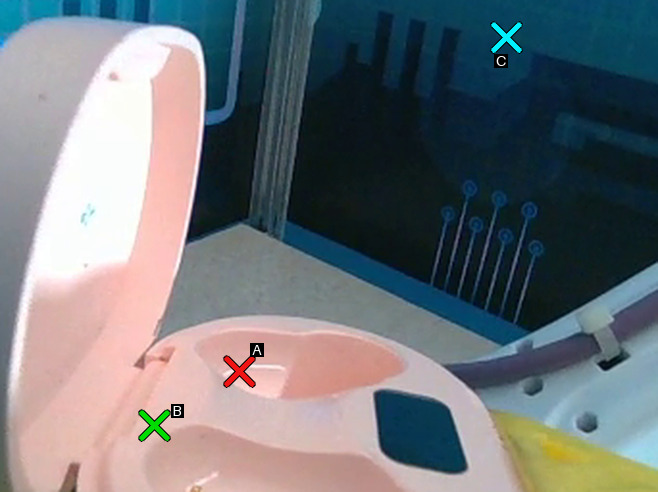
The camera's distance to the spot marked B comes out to 6.8 cm.
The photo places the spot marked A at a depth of 9.1 cm.
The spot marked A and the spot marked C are 76.0 cm apart.
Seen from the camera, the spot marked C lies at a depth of 78.5 cm.
